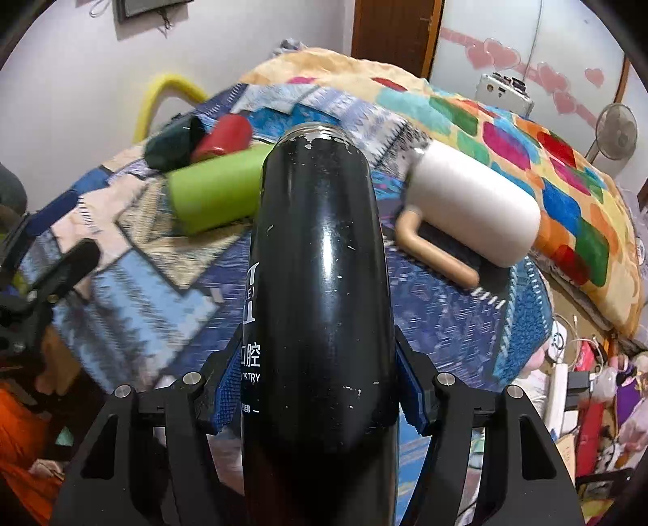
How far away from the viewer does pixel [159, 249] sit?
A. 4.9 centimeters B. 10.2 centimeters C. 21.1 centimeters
C. 21.1 centimeters
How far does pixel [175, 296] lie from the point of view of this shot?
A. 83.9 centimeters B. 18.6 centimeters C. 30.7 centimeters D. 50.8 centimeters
B. 18.6 centimeters
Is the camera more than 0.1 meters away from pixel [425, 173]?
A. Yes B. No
A. Yes
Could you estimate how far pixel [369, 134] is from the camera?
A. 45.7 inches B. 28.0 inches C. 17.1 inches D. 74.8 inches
C. 17.1 inches
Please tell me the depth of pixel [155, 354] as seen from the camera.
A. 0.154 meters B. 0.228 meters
A. 0.154 meters
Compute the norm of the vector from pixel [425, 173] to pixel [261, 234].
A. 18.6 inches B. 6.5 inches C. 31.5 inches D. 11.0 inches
B. 6.5 inches
